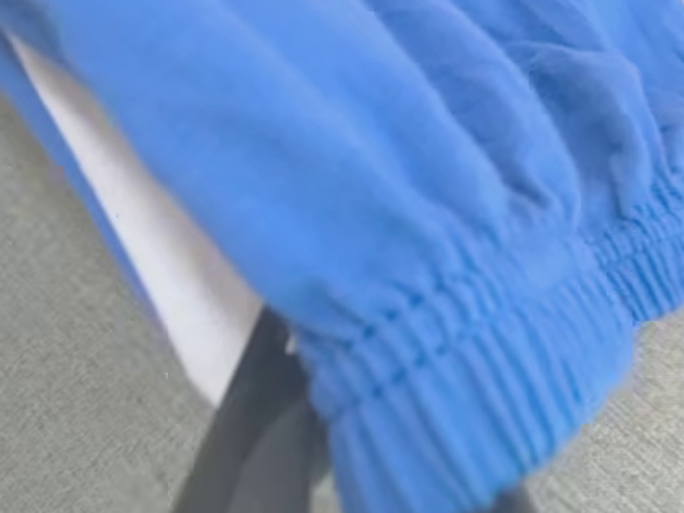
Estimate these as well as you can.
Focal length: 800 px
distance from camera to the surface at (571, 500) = 0.191 meters
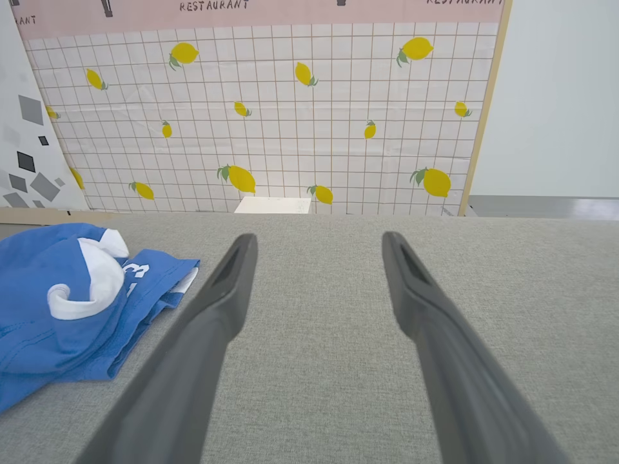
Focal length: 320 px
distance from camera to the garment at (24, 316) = 0.231 meters
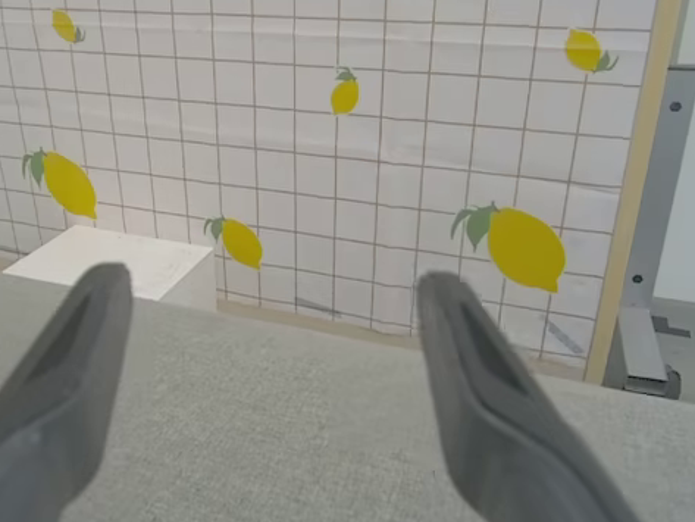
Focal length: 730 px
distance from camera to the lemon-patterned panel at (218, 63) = 0.808 meters
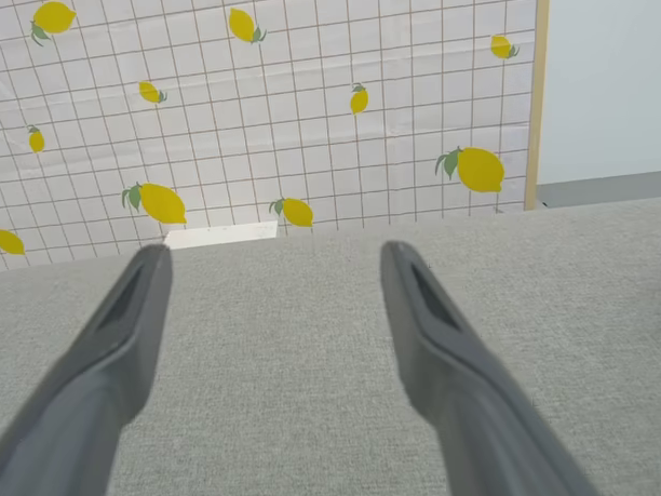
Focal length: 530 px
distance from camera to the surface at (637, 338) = 0.316 meters
